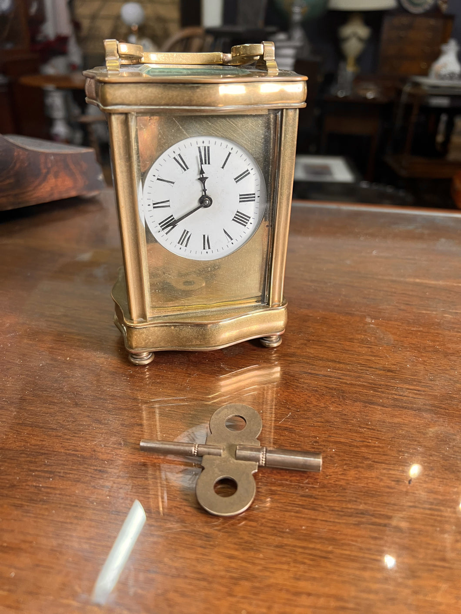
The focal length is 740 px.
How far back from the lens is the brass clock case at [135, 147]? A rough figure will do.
10 in
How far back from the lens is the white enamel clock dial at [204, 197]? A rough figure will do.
11 in
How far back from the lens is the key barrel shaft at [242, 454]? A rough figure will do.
9 in
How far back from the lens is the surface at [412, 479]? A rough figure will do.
9 in
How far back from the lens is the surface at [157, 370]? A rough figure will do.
11 in
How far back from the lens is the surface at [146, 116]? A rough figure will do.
10 in
